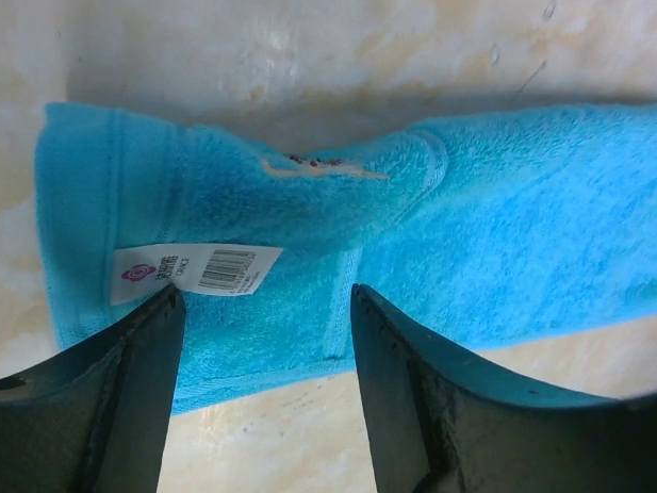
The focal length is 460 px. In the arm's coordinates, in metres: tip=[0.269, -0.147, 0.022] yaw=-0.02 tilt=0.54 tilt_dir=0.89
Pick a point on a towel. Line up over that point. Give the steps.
Towel: at (515, 220)
Going straight down, the gripper lands at: (257, 285)
Offset right in the picture ≈ 0.114 m
Offset up in the picture ≈ 0.006 m
Picture right, in the arm's axes = (cos(yaw), sin(yaw)) = (cos(-0.02), sin(-0.02)) = (1.000, -0.020)
Picture up, in the arm's axes = (-sin(yaw), cos(yaw)) = (0.020, 1.000)
Move = offset right × picture right + offset up × picture up = 0.114 × (1.000, -0.020) + 0.006 × (0.020, 1.000) = (0.114, 0.004) m
Goal = tip + move = (0.269, -0.147) + (0.114, 0.004) = (0.383, -0.143) m
Distance to move = √(0.114² + 0.004²) = 0.114 m
Lined up before moving (within 0.02 m)? 0.114 ≥ 0.02, so no
